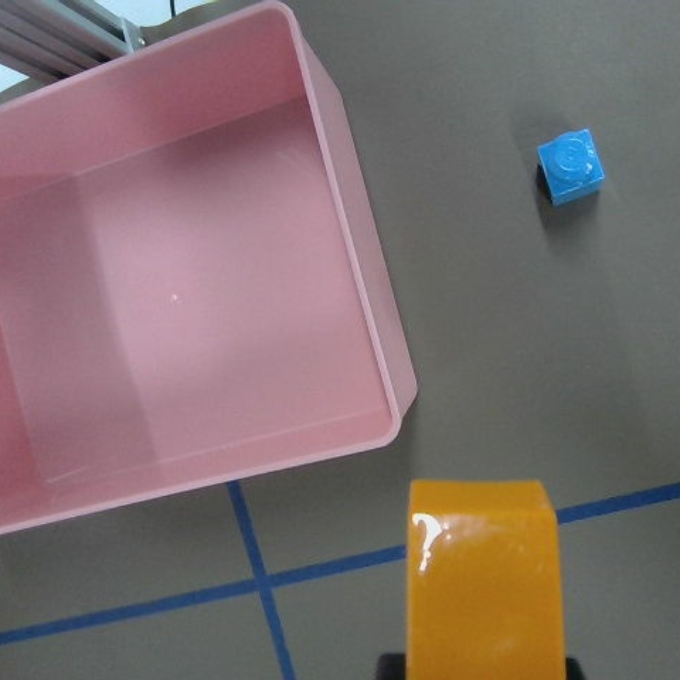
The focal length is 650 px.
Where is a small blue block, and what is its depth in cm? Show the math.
Pixel: (570, 159)
Edges: (544, 175), (598, 157)
Span in the image = √((598 - 544)² + (175 - 157)²) = 57 px
Physical span ≈ 3.1 cm
Distance = focal length × physical span / span in the image = 650 × 3.1 / 57 = 35.4 cm
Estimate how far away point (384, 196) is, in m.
0.436
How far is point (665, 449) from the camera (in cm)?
41.2
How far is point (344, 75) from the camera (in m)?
0.438
